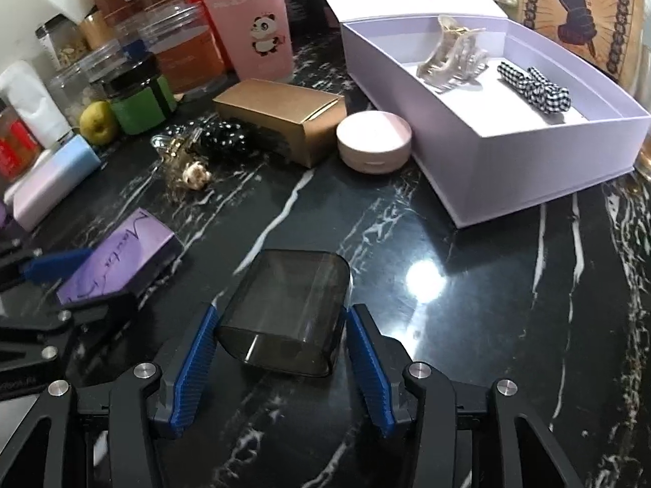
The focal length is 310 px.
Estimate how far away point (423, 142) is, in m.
0.172
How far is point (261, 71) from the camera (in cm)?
28.3
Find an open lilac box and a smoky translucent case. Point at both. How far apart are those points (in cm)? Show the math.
Open lilac box: at (509, 167), depth ≈ 12.0 cm
Smoky translucent case: at (289, 312), depth ≈ 10.4 cm
Gap across the image ≈ 12.5 cm
Depth gap = 12.0 − 10.4 = 1.6 cm
Distance = √(gap across the image² + depth gap²) = √(12.5² + 1.6²) = 12.6 cm
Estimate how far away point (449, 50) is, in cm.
22.2
